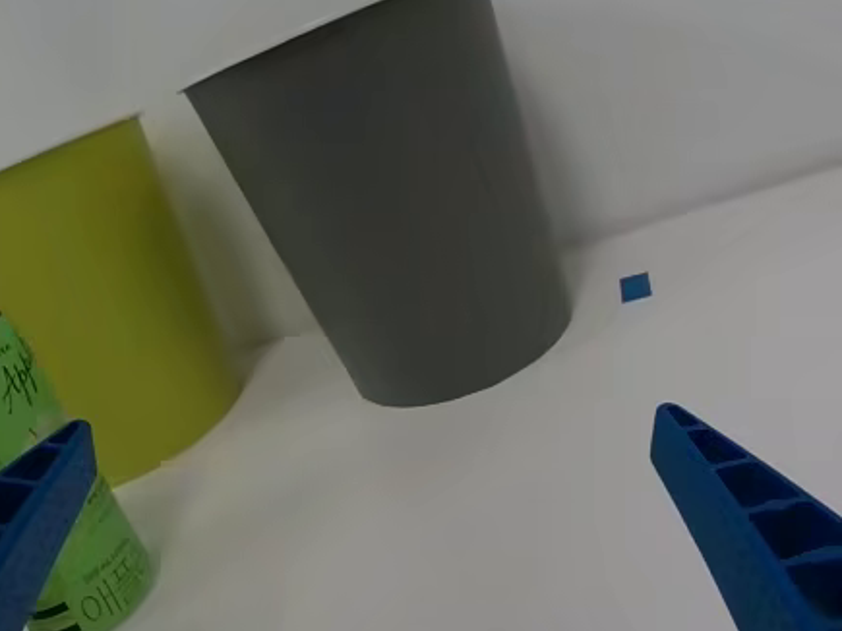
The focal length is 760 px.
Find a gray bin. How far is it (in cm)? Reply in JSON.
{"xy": [397, 196], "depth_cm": 41.1}
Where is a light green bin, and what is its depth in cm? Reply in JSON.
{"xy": [86, 270], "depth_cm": 49.5}
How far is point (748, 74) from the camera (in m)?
0.535
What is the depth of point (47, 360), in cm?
49.4
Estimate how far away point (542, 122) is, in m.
0.572
